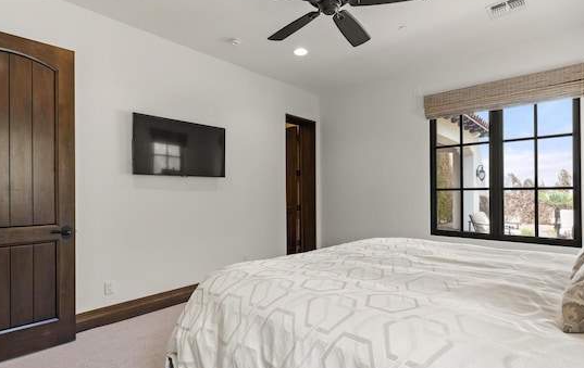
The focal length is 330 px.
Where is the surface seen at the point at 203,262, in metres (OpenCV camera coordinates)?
(-0.97, 0.86, 3.67)

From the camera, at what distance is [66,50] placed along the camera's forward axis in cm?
258

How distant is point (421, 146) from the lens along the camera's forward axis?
396cm

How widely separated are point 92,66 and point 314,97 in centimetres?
302

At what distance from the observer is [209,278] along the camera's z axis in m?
1.67

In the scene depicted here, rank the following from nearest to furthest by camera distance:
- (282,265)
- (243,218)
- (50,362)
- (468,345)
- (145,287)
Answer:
(468,345)
(282,265)
(50,362)
(145,287)
(243,218)

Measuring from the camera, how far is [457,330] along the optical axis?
879 mm

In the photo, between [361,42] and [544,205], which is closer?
[361,42]

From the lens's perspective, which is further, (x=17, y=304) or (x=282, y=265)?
(x=17, y=304)

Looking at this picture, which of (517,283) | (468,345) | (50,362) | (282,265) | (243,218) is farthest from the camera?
(243,218)

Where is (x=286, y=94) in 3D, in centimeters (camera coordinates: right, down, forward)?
(-7, -125, 466)

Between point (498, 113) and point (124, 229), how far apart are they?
393 centimetres

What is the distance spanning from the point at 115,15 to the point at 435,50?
3.11m

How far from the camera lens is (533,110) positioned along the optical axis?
10.8ft

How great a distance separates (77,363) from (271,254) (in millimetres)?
2493

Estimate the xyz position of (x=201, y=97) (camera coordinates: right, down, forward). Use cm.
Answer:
(-99, -96, 370)

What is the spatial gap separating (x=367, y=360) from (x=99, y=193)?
9.14 ft

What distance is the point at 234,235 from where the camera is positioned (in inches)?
156

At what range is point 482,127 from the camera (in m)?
3.61

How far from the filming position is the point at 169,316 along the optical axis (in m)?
2.98

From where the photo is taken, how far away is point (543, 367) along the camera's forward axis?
712mm

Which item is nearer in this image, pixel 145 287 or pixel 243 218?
pixel 145 287

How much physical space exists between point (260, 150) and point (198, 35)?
60.4 inches
